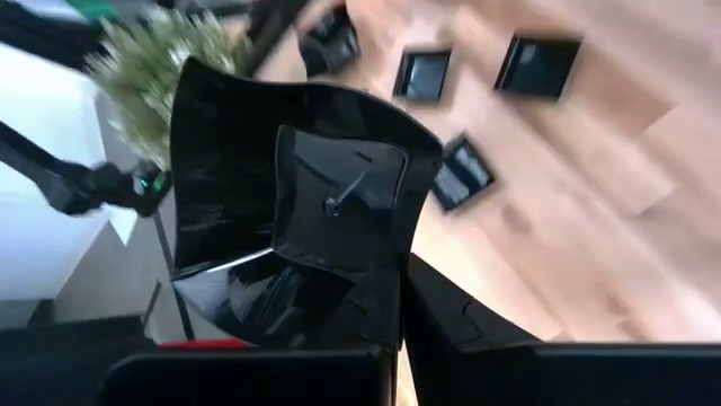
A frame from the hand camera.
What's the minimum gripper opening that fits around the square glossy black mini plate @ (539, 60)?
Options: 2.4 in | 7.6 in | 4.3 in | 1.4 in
2.4 in
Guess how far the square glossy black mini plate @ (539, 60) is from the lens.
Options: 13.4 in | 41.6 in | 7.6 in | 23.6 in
13.4 in
